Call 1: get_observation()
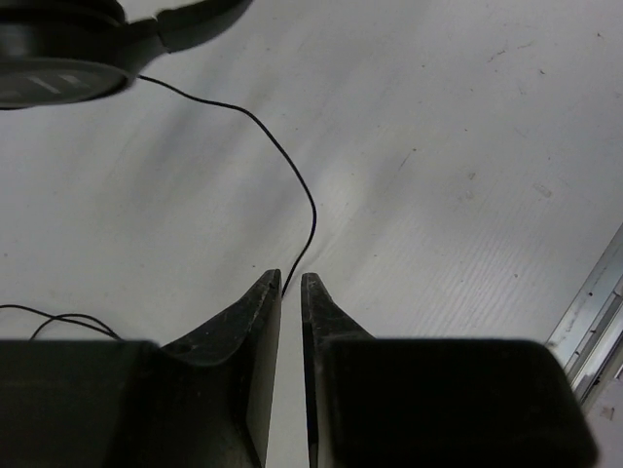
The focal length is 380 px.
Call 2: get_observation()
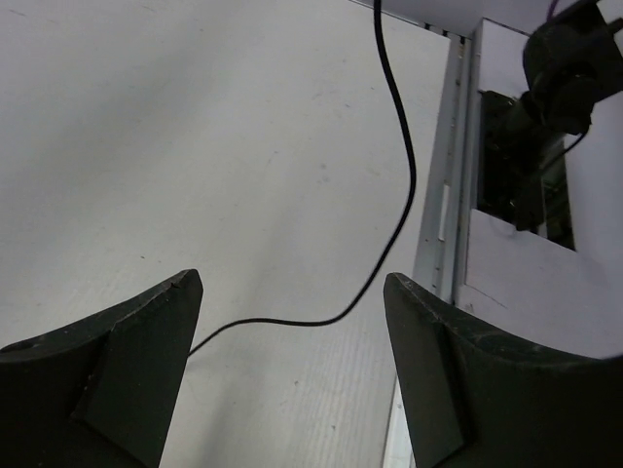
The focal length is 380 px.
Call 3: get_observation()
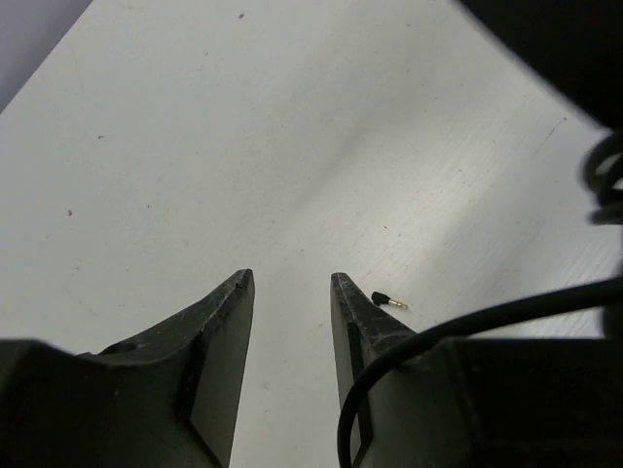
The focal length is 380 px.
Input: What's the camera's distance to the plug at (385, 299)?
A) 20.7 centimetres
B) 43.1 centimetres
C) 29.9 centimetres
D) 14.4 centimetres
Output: C
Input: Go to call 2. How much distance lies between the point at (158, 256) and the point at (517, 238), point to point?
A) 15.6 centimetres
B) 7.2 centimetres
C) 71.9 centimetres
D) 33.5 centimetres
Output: D
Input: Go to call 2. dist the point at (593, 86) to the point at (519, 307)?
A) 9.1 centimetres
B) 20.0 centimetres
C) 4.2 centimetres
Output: B
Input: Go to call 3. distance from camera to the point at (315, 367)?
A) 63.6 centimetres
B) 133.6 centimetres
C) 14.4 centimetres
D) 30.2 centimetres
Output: D
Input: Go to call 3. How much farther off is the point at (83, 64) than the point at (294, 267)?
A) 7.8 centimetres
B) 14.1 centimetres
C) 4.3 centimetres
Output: B
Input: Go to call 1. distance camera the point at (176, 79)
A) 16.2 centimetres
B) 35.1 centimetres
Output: B
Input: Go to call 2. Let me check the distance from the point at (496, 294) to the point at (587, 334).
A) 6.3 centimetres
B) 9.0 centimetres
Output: B
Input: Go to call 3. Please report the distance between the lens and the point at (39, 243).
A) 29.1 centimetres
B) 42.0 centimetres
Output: B
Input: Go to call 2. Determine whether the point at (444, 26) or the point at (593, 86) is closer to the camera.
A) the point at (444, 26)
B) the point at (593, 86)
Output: B
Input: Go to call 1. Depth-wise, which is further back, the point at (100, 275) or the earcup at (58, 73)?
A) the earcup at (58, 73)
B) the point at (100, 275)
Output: B
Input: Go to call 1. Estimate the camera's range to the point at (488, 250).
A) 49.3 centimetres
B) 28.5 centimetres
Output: B
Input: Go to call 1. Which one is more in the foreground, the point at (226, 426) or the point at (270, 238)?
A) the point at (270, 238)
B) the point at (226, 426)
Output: B
